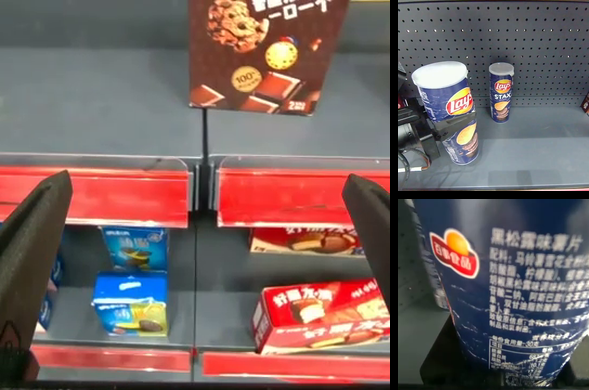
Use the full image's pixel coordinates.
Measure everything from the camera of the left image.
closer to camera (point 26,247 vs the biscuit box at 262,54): Point 26,247
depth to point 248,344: 49 cm
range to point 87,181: 23 cm
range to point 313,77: 24 cm
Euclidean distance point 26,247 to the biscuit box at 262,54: 20 cm
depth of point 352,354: 48 cm
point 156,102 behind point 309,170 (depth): 4 cm
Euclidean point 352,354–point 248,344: 14 cm
